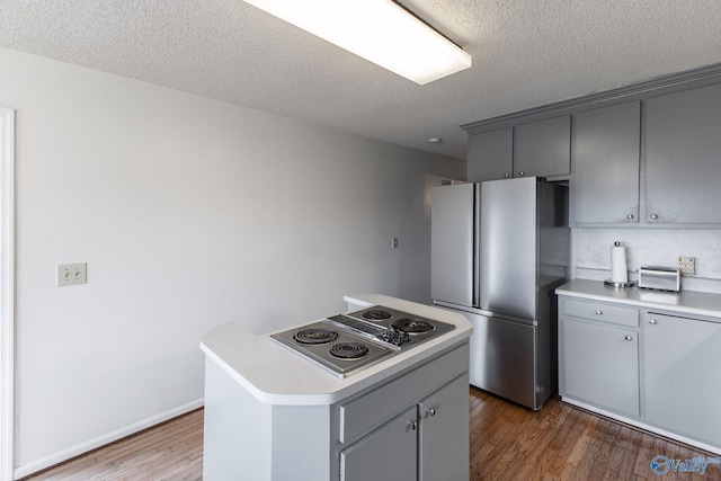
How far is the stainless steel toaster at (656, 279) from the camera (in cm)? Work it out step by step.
Endpoints: (638, 276), (681, 280)
True size ~ 31.4 cm
Apparent size = sqrt((681 - 638)**2 + (280 - 276)**2) = 43 px
Focal length ~ 330 px
Depth = focal length * true size / apparent size = 330 * 31.4 / 43 = 241.0 cm
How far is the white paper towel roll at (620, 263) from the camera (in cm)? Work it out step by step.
Endpoints: (618, 241), (620, 284)
True size ~ 33.9 cm
Apparent size = sqrt((620 - 618)**2 + (284 - 241)**2) = 43 px
Depth = focal length * true size / apparent size = 330 * 33.9 / 43 = 260.2 cm
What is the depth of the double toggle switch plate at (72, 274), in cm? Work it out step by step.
Endpoints: (57, 274), (87, 274)
True size ~ 18.2 cm
Apparent size = 87 - 57 = 30 px
Depth = focal length * true size / apparent size = 330 * 18.2 / 30 = 200.2 cm
